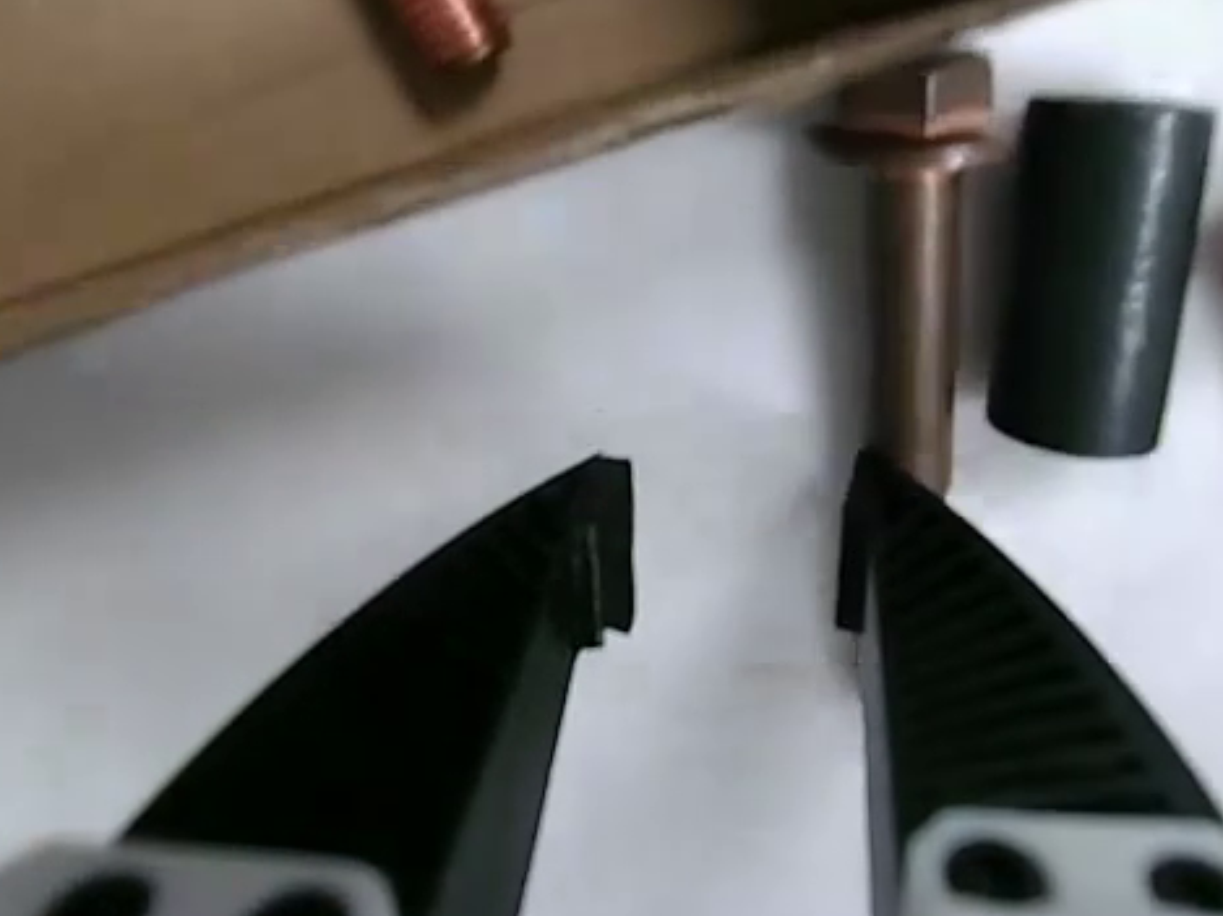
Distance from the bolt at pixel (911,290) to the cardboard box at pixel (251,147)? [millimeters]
About 70 millimetres.

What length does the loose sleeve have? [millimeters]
It's 35 millimetres long.

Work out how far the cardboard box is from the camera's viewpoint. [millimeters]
Maybe 123 millimetres.

